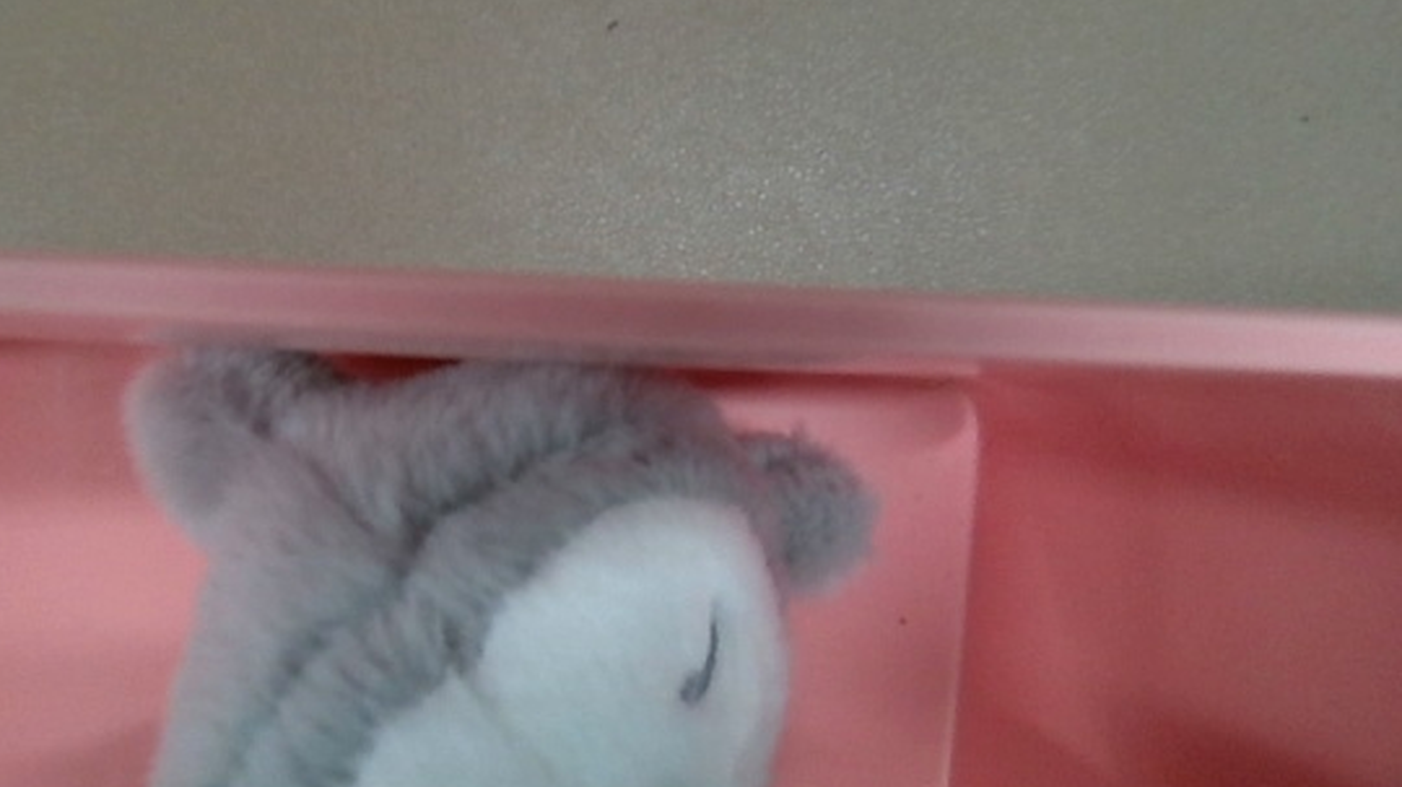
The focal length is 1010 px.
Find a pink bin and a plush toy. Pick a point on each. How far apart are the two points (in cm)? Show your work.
Pink bin: pixel (1109, 671), depth ≈ 13.0 cm
Plush toy: pixel (468, 744), depth ≈ 9.4 cm
Offset in the image plane ≈ 7.9 cm
Depth offset = 13.0 − 9.4 = 3.6 cm
Total distance = √(offset in the image plane² + depth offset²) = √(7.9² + 3.6²) = 8.7 cm
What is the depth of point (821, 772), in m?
0.172
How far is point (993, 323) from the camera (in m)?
0.077
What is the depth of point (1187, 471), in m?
0.116
